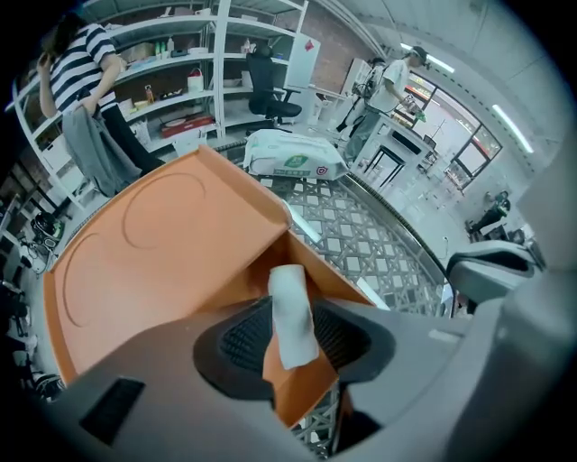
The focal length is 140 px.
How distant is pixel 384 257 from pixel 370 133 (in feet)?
5.463

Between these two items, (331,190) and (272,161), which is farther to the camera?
(331,190)

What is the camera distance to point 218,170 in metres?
0.110

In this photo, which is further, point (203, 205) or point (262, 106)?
point (262, 106)

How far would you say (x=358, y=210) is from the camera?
25.4cm

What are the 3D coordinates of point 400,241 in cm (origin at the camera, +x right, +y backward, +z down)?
(22.8, -23.6, 2.4)

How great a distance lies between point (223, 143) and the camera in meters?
1.433

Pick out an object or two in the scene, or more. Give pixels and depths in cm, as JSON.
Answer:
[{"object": "white packet", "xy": [293, 153], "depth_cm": 20.2}]

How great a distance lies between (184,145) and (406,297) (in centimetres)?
181.2

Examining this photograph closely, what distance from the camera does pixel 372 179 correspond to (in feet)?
5.703

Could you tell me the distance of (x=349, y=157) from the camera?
5.294 ft

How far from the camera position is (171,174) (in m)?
0.104

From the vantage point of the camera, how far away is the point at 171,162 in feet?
0.358

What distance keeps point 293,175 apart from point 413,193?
9.458ft

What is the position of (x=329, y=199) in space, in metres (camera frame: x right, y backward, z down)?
(0.075, -0.252, -0.058)

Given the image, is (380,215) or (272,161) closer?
(272,161)

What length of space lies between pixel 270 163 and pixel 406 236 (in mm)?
312

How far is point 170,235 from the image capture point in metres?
0.080
